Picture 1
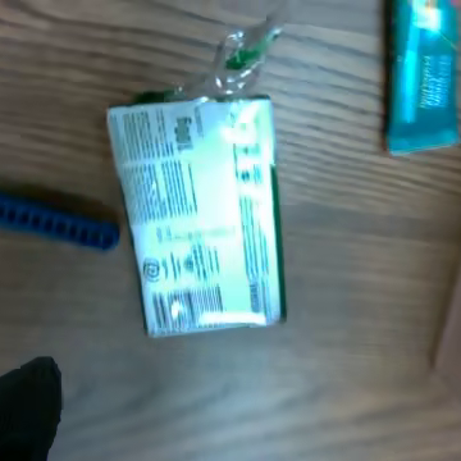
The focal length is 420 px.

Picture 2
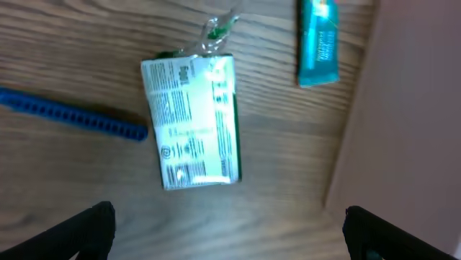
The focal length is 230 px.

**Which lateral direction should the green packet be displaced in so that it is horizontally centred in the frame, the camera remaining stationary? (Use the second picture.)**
left

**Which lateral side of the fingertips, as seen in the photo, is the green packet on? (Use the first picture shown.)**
right

